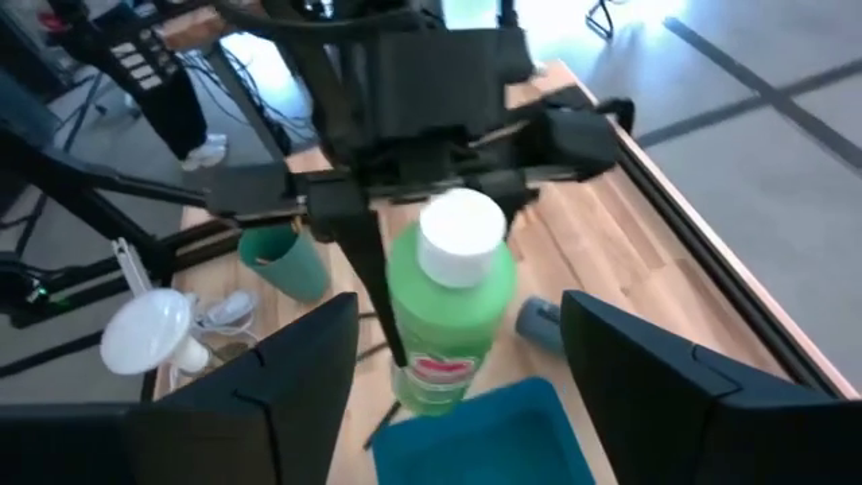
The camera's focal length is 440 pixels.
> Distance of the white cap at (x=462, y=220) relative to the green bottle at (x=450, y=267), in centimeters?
The distance is about 1.5 centimeters.
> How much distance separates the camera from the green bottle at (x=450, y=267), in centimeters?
Roughly 13.6 centimeters.
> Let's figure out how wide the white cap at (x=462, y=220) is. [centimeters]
My estimate is 2.5 centimeters.
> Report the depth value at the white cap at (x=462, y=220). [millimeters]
The depth is 136 millimeters.
